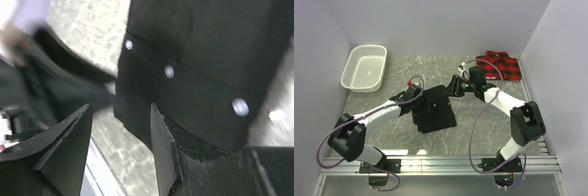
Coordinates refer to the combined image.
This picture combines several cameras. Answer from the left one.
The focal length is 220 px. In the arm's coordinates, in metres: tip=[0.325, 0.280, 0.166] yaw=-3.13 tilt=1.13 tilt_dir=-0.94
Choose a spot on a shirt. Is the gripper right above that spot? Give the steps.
Shirt: pixel (208, 32)
Going straight down, the gripper lands at: (220, 95)
Offset right in the image ≈ -0.013 m
Offset up in the image ≈ 0.066 m
Image right, in the arm's axes = (cos(yaw), sin(yaw)) = (cos(-3.13), sin(-3.13)) = (-1.000, -0.012)
Image up, in the arm's axes = (-sin(yaw), cos(yaw)) = (0.012, -1.000)
Move = offset right × image right + offset up × image up = -0.013 × (-1.000, -0.012) + 0.066 × (0.012, -1.000) = (0.014, -0.066) m
Target = tip + move = (0.325, 0.280) + (0.014, -0.066) = (0.339, 0.214) m
Length of the move = √(0.014² + (-0.066)²) = 0.067 m
Lined up (within 0.02 m)? 0.067 ≥ 0.02, so no
